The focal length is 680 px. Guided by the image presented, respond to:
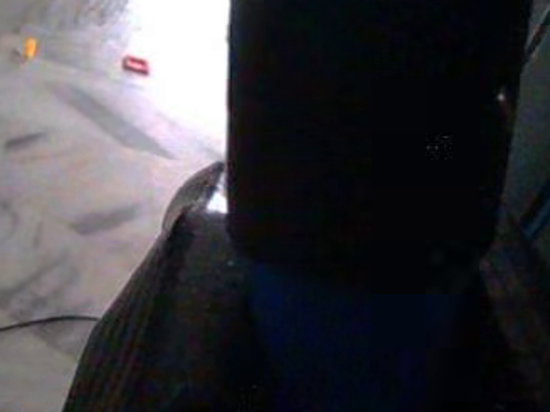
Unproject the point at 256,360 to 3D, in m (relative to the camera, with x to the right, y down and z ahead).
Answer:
(-0.002, 0.014, 0.064)

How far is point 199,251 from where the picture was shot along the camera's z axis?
2.69 inches

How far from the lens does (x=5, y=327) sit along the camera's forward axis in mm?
1023

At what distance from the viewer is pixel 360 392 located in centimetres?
6.4

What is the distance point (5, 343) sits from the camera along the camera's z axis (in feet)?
3.288

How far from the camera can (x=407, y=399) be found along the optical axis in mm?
65

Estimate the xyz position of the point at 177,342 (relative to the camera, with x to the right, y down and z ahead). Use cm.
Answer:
(-0.8, 1.2, 6.0)

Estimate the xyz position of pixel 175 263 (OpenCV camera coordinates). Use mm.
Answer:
(-10, 5, 67)

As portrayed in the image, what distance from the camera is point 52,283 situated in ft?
3.681

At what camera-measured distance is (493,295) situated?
0.065 metres

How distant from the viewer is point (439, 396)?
6.7 cm

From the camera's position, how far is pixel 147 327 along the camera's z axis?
0.062 meters
